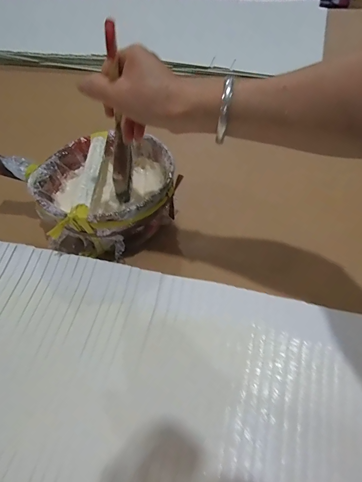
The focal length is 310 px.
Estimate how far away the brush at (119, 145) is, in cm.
33.2
